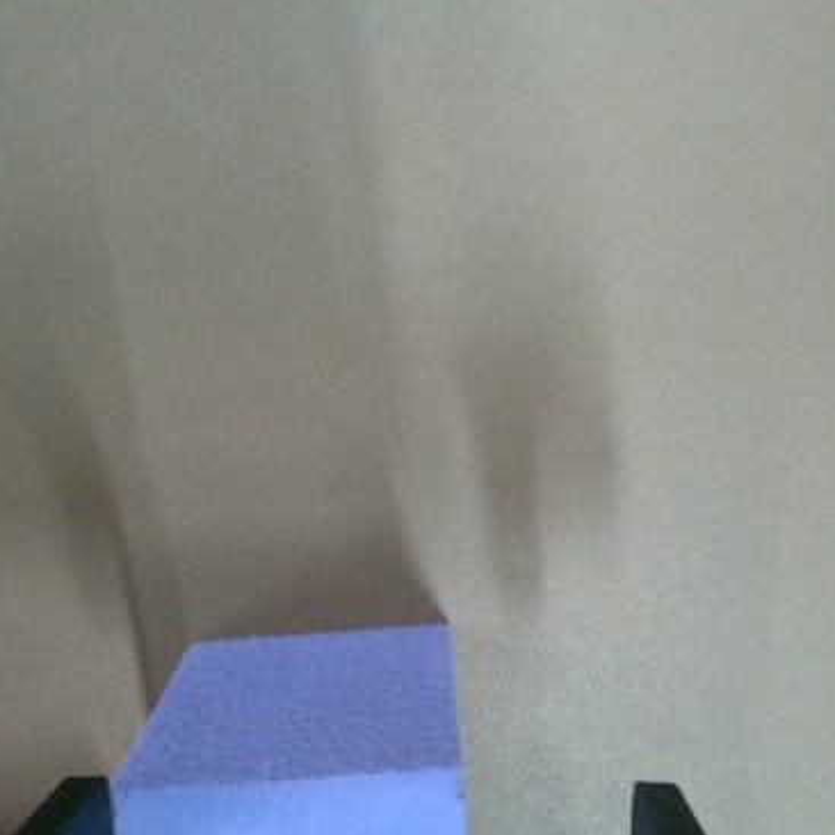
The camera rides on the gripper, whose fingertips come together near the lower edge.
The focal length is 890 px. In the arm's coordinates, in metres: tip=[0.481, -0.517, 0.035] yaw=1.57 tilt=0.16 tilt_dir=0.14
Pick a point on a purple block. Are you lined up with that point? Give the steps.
Purple block: at (290, 785)
Where the gripper would land: (371, 832)
Error right in the picture ≈ -0.012 m
Error up in the picture ≈ 0.023 m
Picture right, in the arm's axes = (cos(yaw), sin(yaw)) = (cos(1.57), sin(1.57)) = (0.001, 1.000)
Picture up, in the arm's axes = (-sin(yaw), cos(yaw)) = (-1.000, 0.001)
Move = error right · picture right + error up · picture up = -0.012 · (0.001, 1.000) + 0.023 · (-1.000, 0.001) = (-0.023, -0.012) m
Goal = tip + move = (0.481, -0.517) + (-0.023, -0.012) = (0.458, -0.529) m
Distance to move = √((-0.023)² + (-0.012)²) = 0.026 m
Lined up (within 0.02 m)? 0.026 ≥ 0.02, so no
